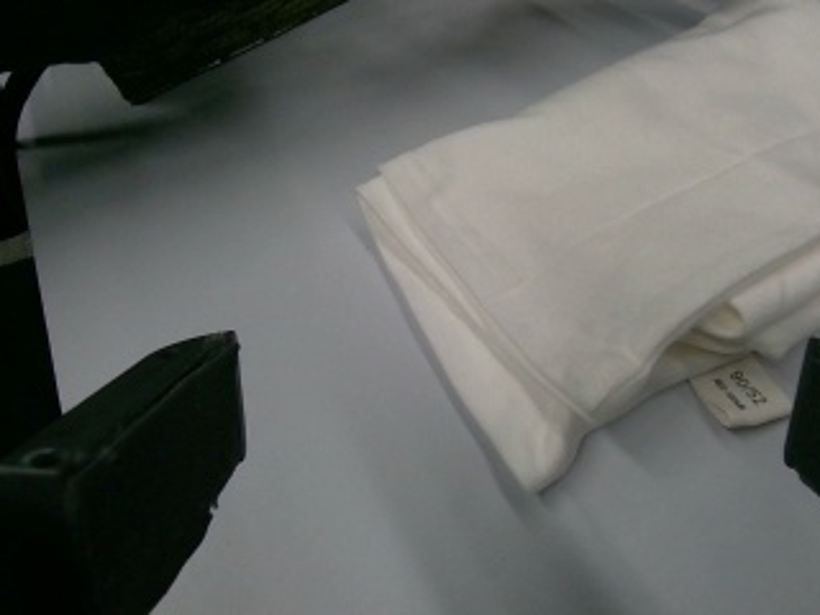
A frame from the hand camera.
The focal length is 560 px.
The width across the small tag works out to 2.1 cm.
